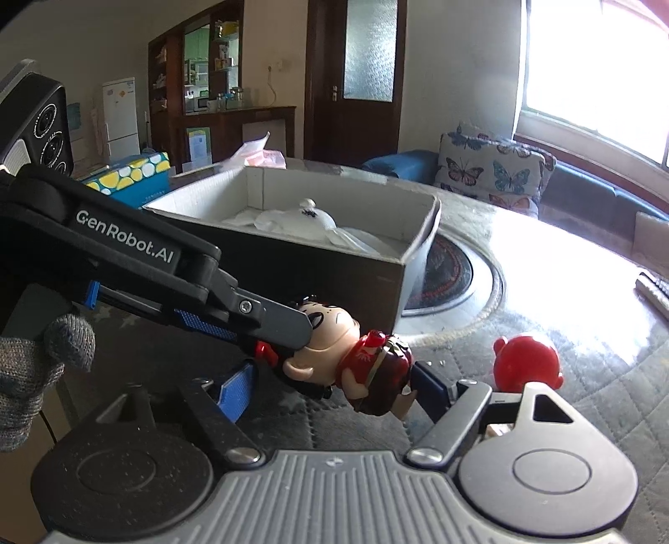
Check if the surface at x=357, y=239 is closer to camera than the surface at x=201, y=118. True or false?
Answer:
True.
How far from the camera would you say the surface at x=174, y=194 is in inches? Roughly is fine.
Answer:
Approximately 12 in.
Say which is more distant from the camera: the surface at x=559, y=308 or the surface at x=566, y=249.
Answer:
The surface at x=566, y=249.
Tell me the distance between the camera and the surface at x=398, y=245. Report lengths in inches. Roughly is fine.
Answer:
Approximately 14 in.
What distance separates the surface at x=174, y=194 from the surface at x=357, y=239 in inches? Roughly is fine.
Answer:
Approximately 8 in.
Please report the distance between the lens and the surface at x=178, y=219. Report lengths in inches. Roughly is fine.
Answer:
Approximately 10 in.
